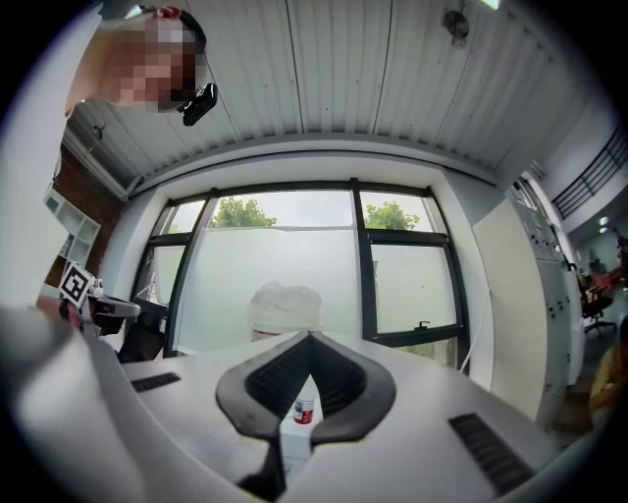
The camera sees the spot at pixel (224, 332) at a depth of 1.04 meters.
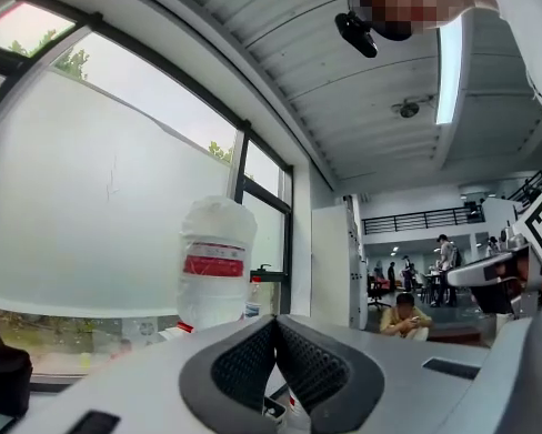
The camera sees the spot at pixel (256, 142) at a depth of 1.84 meters.
